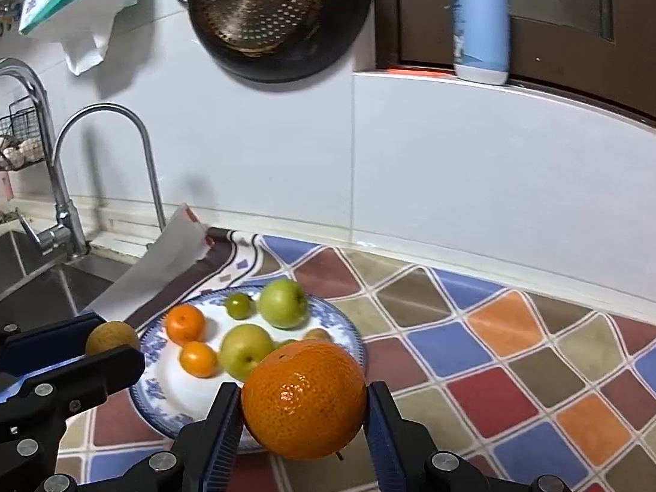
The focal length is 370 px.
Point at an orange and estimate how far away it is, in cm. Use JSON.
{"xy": [304, 400], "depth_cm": 10.2}
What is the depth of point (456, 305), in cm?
37.9
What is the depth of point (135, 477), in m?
0.069
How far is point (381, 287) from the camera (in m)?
0.417
